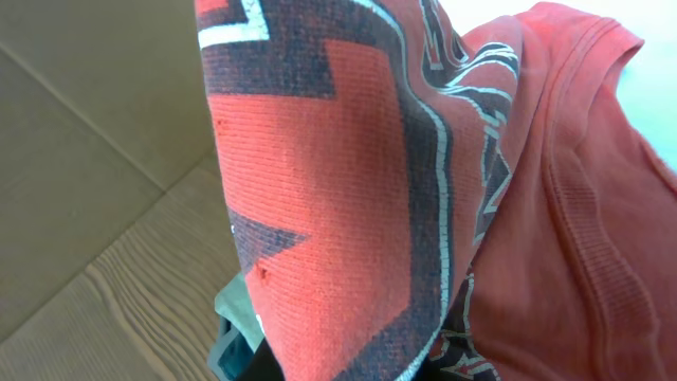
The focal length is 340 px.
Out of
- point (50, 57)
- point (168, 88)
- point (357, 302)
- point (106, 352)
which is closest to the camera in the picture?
point (357, 302)

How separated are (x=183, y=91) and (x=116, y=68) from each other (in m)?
0.079

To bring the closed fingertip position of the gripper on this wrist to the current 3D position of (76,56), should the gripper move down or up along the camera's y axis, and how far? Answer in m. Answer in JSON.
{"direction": "up", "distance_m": 0.169}

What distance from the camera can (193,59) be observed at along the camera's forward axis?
428 mm

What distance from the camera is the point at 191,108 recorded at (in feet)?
1.493

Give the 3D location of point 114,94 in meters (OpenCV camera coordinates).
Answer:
(-0.252, -0.108, 0.379)

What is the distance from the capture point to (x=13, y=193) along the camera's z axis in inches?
13.73

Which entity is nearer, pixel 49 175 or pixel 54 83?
pixel 54 83

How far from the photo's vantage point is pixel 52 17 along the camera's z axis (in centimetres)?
31.7

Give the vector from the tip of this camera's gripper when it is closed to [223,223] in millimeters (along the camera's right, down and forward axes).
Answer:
(-144, 7, 331)

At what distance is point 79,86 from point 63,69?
2.0 cm

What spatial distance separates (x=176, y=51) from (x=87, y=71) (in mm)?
97

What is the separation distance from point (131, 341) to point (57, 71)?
0.285 metres

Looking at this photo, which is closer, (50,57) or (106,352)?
(50,57)

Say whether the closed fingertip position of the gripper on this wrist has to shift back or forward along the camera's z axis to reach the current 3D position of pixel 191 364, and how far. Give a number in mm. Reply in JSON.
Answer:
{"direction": "forward", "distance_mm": 241}

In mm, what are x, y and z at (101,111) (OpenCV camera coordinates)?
(-265, -88, 376)

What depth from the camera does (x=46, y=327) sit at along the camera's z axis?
0.397 m

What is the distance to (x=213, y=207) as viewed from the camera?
1.457 feet

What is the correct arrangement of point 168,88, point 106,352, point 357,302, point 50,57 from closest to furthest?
1. point 357,302
2. point 50,57
3. point 106,352
4. point 168,88

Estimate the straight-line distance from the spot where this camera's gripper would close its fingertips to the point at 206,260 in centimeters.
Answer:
34.6

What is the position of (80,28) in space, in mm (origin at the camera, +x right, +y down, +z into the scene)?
(-256, -161, 335)

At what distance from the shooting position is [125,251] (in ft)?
1.418

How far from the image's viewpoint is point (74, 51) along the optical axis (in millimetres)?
338

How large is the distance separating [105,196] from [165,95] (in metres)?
0.143

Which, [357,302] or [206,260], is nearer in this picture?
[357,302]

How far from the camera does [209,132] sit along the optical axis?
1.611 feet

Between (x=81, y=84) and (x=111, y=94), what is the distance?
0.029 metres
